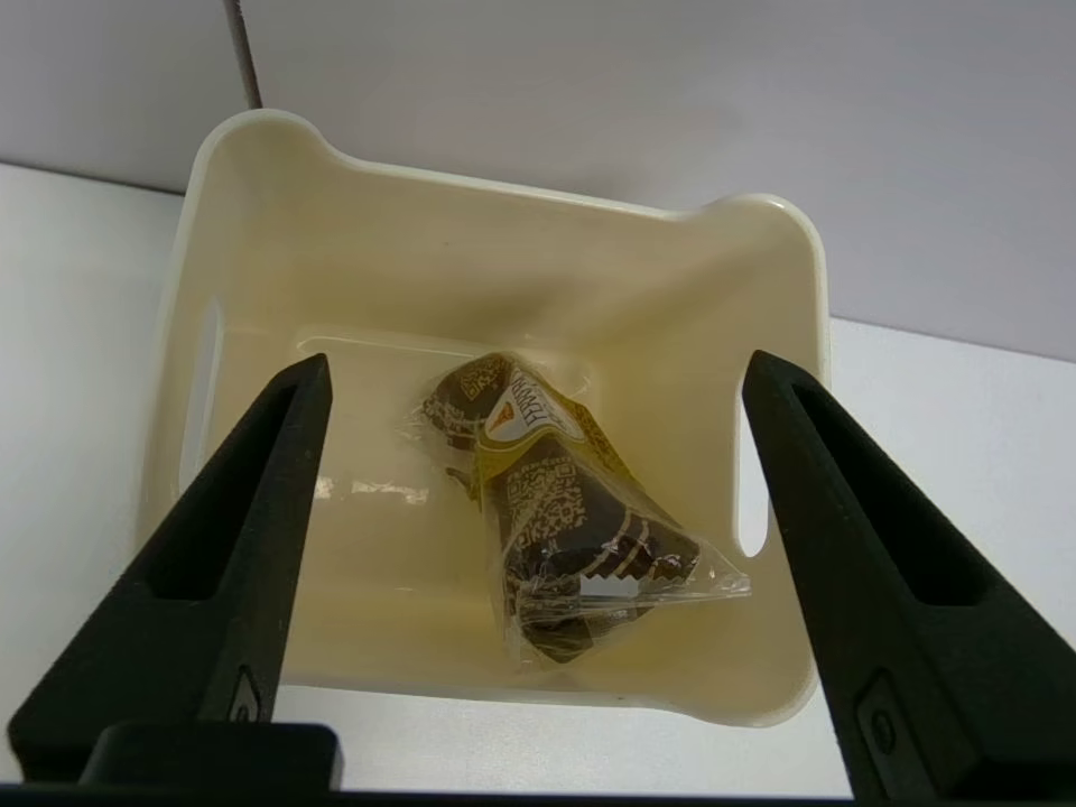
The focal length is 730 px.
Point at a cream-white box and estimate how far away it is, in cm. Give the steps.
Position in the image: (490, 195)
Edge pixels: (466, 699), (525, 188)
Size in the image = √((525 − 466)² + (699 − 188)²) = 514 px
True size ≈ 10.5 cm
Depth = focal length × true size ÷ size in the image = 730 × 10.5 ÷ 514 = 14.9 cm
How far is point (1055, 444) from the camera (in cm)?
29.4
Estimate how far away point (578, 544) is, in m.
0.149
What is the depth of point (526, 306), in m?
0.217
